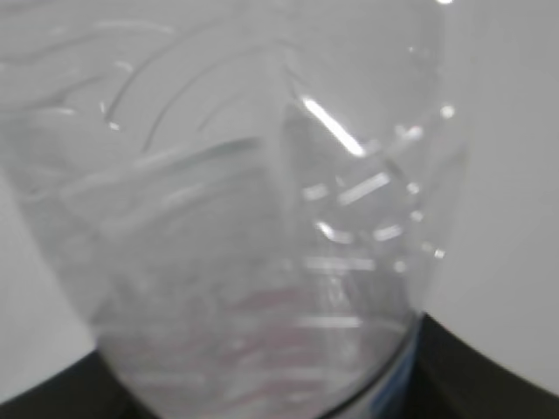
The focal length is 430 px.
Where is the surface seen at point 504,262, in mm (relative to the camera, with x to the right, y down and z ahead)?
(133, 41, 258)

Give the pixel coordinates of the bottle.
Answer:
[245, 219]

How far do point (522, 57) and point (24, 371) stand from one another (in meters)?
0.388

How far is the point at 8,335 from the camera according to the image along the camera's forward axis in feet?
0.887

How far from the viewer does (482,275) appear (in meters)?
0.258

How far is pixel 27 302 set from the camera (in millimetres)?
282

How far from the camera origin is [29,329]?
27.7cm

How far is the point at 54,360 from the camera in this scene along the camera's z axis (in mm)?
279

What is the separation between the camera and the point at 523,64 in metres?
0.297

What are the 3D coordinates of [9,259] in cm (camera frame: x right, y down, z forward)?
(-17.7, 4.3, 28.1)

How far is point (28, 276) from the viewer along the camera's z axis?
0.288m

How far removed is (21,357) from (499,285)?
0.296 m

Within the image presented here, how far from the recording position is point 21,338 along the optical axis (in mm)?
273

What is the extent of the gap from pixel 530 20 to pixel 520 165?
0.112 m
